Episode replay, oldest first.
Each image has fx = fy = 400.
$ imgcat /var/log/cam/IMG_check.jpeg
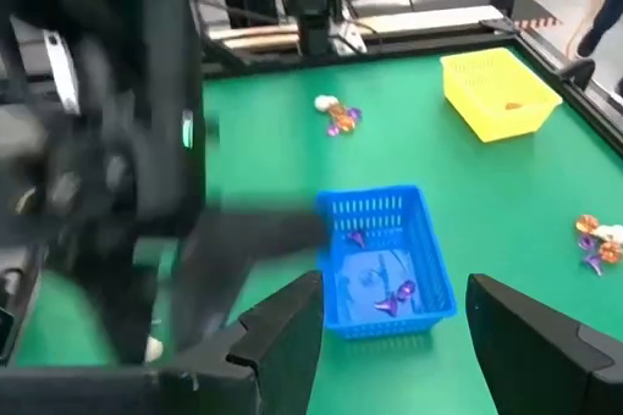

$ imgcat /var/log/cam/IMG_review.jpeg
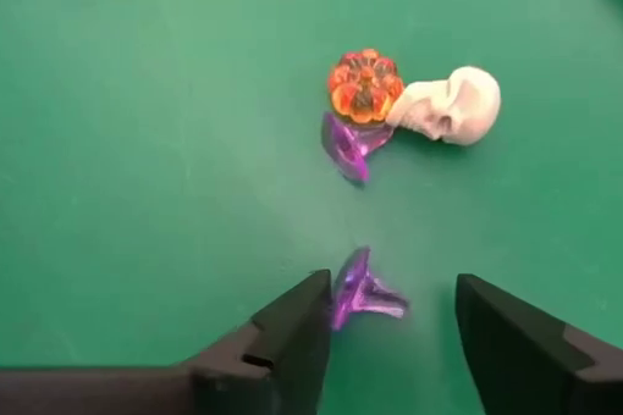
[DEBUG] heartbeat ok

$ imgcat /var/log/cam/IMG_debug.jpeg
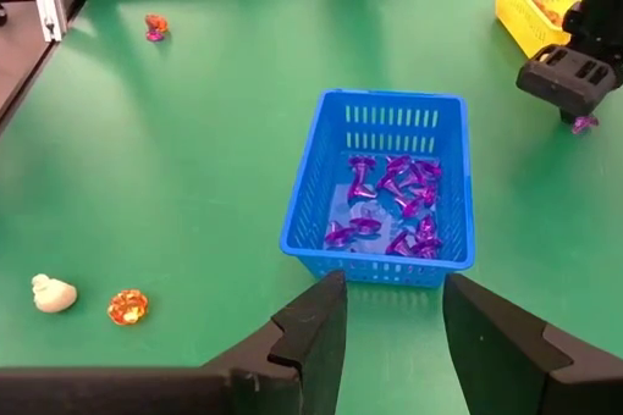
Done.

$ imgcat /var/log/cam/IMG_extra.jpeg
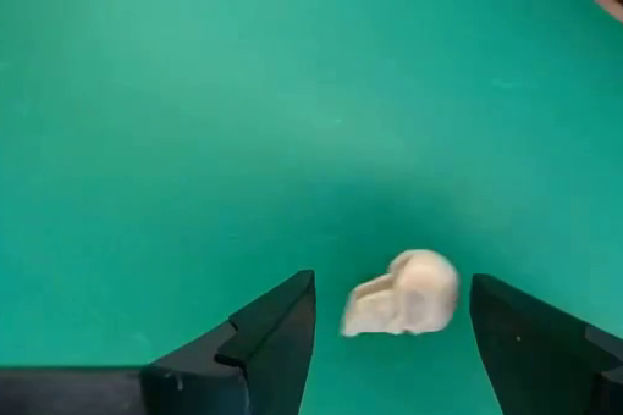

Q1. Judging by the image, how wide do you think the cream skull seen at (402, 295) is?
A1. Roughly 3.0 cm.

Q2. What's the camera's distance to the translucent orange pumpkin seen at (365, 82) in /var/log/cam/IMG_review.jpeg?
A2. Roughly 12.6 cm.

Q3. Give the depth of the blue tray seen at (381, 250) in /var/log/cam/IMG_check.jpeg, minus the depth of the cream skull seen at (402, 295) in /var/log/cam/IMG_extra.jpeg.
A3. 32.5 cm.

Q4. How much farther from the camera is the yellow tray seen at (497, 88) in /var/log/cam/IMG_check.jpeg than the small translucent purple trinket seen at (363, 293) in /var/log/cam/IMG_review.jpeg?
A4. 51.9 cm.

